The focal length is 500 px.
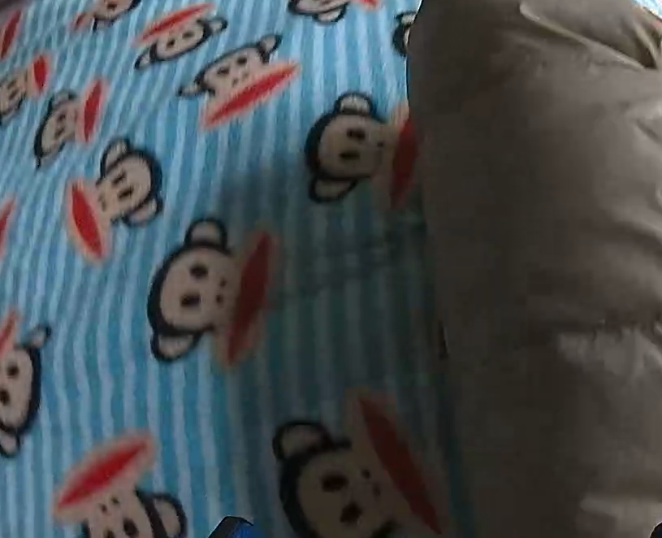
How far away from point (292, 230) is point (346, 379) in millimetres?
86

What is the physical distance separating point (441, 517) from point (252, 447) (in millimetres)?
91

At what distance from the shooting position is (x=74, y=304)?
267mm

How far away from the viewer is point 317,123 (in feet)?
0.98

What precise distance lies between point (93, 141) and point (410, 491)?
1.012ft

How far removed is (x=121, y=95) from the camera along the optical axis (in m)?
0.34

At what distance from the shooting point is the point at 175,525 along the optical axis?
20.4 cm

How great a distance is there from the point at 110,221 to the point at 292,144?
11.8 centimetres

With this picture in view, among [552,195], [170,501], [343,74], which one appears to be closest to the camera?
[552,195]

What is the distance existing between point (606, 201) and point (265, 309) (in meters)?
0.16

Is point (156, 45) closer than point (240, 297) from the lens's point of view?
No

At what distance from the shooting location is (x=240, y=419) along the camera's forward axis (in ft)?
0.73

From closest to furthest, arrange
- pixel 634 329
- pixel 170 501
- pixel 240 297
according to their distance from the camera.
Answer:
1. pixel 634 329
2. pixel 170 501
3. pixel 240 297

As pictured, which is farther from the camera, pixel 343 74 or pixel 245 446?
pixel 343 74

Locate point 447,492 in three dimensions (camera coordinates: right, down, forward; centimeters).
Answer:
(4.9, 9.6, 19.7)

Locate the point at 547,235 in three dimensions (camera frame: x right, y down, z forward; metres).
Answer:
(0.066, -0.012, 0.147)

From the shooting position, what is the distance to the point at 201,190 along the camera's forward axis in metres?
0.29

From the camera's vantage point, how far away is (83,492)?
21.6cm

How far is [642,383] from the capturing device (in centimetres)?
11.6

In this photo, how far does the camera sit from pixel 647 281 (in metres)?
0.13

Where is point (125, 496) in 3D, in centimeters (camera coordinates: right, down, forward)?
(-10.6, 10.1, 21.3)

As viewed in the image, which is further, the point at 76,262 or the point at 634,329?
the point at 76,262

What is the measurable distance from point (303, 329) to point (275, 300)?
2.2 cm
